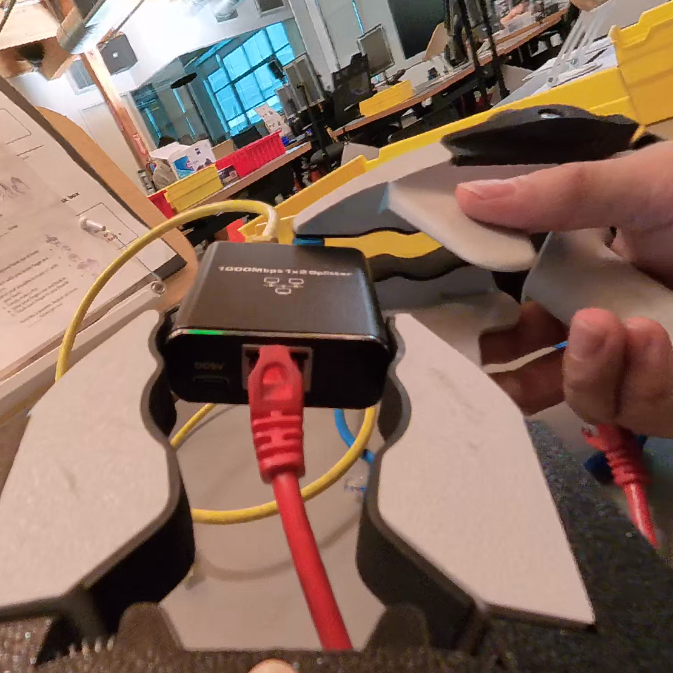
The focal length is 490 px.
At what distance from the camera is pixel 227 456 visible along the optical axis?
0.328 m

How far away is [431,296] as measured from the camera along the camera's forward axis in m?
0.199

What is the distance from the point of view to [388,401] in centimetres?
10.4

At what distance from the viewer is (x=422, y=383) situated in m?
0.101

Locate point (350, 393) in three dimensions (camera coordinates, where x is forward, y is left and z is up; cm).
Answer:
(12.1, -0.2, -1.5)

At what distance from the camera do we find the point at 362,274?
0.455 feet

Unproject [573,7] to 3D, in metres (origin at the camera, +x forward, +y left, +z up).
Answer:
(4.178, -1.769, 2.510)

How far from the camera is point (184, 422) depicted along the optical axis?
397mm

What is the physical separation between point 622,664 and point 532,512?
2.1 cm

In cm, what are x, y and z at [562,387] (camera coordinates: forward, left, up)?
(19.1, -8.0, -2.0)

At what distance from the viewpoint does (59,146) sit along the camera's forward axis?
42.9cm

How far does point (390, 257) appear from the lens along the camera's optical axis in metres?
0.197

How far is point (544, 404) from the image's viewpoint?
7.64 inches
